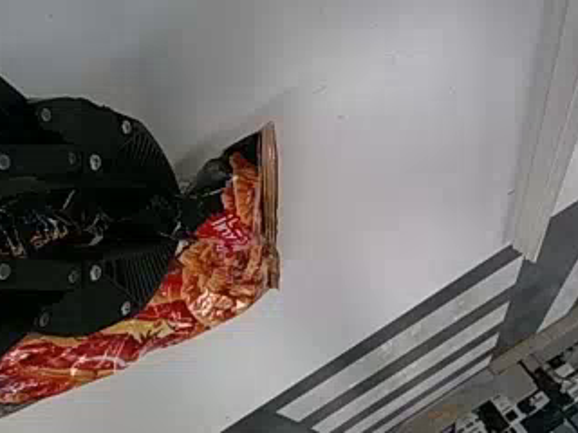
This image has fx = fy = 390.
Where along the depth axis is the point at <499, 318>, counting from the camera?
3.95 meters from the camera.
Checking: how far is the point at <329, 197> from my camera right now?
Roughly 0.31 meters.
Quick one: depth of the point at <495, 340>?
4.60 meters from the camera.
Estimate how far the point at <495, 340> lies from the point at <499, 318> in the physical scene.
Straight line: 0.85 meters.
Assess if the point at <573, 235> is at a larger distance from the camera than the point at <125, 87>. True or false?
true
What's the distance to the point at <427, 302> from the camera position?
That's 2.73 meters.
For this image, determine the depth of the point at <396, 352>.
The point at <396, 352> sits about 3.22 meters away.
